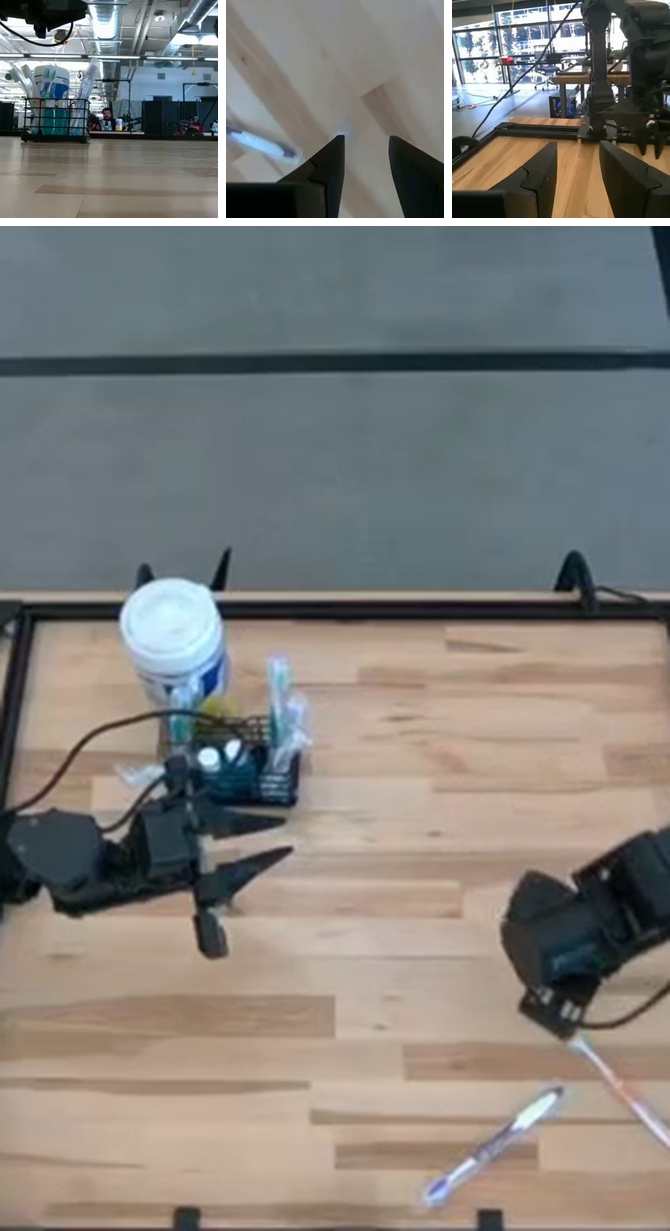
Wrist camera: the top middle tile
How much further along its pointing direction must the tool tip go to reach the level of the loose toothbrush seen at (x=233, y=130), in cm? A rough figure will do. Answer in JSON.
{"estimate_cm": 10}

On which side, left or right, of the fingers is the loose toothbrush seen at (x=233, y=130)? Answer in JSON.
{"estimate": "left"}

